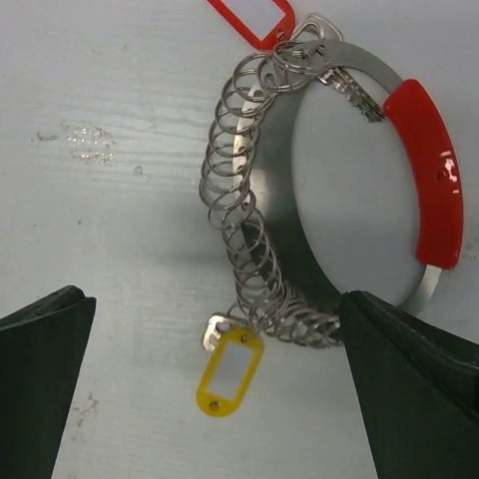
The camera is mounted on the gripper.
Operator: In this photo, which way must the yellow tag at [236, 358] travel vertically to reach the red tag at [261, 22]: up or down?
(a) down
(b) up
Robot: b
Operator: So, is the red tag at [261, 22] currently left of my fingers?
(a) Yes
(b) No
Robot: b
